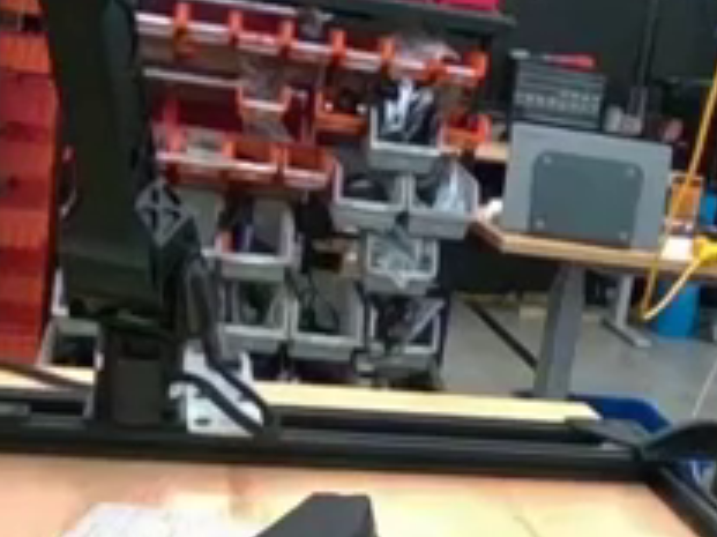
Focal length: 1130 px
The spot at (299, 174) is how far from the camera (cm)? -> 232.1 cm
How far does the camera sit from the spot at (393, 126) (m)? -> 2.298 m
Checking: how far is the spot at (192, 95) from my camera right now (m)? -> 2.339 m
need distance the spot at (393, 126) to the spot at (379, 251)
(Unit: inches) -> 10.2 in
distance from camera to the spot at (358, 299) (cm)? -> 242.2 cm
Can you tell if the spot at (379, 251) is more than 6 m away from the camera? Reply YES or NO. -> NO
